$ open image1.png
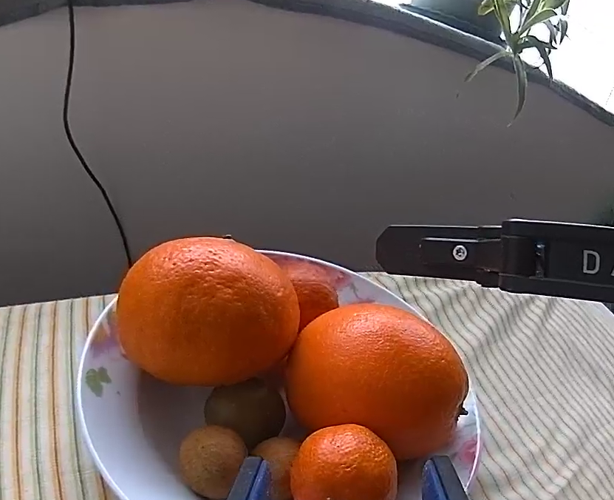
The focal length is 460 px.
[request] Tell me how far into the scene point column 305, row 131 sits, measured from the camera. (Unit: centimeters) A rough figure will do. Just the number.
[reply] 43
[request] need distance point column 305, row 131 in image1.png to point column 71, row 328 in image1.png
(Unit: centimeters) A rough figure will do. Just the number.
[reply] 29
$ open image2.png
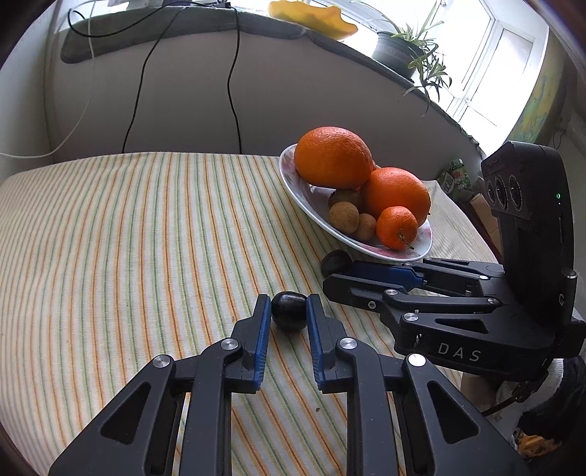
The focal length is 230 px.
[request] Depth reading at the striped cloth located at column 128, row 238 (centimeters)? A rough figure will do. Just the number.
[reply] 13
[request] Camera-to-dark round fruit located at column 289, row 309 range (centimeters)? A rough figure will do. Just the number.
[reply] 12
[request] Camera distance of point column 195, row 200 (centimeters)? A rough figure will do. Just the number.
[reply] 18
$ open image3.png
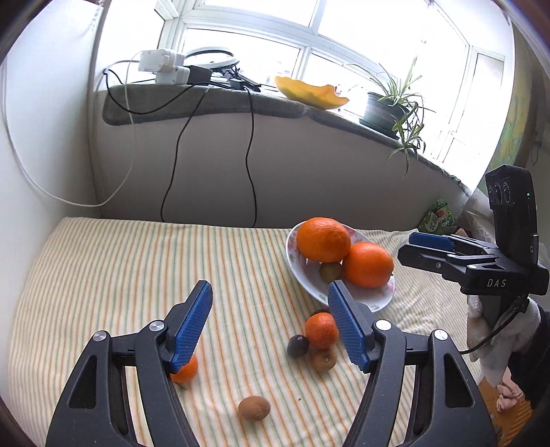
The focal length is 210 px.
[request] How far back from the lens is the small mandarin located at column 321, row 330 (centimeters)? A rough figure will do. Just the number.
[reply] 18
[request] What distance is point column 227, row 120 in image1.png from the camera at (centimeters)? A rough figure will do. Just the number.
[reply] 39
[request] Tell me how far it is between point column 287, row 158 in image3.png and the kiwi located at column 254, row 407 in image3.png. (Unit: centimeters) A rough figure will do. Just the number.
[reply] 45
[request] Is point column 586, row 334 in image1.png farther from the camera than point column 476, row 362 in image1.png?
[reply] Yes
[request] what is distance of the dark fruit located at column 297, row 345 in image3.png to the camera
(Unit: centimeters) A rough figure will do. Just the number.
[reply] 19
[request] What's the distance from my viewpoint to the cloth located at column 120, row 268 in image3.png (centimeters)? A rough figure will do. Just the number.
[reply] 21
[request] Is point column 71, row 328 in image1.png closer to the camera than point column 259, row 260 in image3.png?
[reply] Yes
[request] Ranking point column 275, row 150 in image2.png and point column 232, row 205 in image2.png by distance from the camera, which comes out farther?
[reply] point column 275, row 150 in image2.png
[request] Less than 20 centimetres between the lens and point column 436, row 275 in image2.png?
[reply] Yes
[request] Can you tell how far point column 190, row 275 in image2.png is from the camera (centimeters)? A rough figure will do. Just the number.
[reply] 13
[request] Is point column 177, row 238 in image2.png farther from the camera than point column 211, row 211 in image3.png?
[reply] No
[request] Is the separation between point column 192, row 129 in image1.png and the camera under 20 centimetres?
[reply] No
